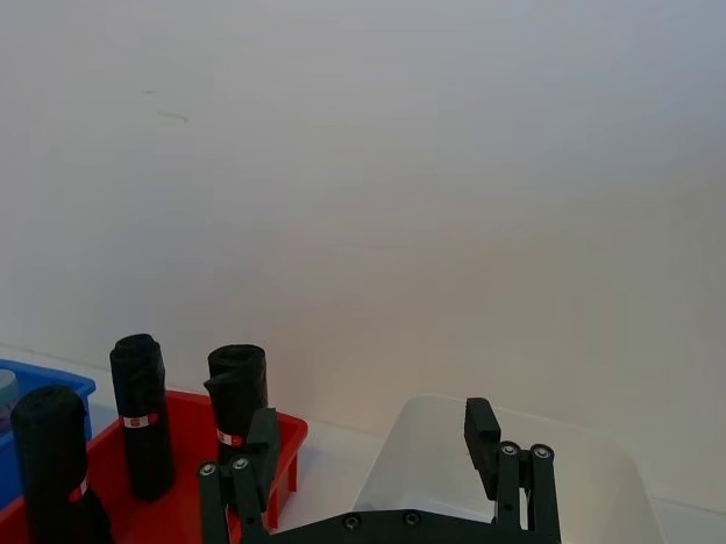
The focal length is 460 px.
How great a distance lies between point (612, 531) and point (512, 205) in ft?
0.925

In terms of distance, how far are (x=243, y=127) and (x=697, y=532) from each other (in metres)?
0.606

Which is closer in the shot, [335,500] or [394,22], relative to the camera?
[394,22]

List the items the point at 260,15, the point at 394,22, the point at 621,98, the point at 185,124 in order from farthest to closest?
the point at 185,124 → the point at 260,15 → the point at 394,22 → the point at 621,98

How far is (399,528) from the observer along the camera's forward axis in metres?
0.103

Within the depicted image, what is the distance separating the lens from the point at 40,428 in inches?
11.51

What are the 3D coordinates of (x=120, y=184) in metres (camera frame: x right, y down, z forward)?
(-0.292, -0.106, 0.549)

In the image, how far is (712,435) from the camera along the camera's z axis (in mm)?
438

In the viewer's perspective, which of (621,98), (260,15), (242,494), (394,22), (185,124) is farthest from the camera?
(185,124)

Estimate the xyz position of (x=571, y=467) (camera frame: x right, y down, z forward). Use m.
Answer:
(0.180, 0.169, 0.391)

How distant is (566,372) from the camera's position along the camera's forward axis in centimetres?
46.1

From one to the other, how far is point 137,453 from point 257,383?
14.3 cm

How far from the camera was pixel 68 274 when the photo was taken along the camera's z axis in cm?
61.4

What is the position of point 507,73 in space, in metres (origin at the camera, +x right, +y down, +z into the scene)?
(0.126, -0.173, 0.398)

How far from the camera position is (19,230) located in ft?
2.006

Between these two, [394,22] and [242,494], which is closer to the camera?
[242,494]

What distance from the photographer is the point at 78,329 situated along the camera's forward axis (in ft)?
2.106

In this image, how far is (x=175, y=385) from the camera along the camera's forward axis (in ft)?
2.049

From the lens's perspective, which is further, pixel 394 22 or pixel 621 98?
pixel 394 22

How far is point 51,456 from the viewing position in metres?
0.301

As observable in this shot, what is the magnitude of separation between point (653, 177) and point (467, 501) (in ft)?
1.110

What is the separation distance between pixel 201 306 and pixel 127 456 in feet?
0.653

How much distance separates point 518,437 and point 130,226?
0.497m
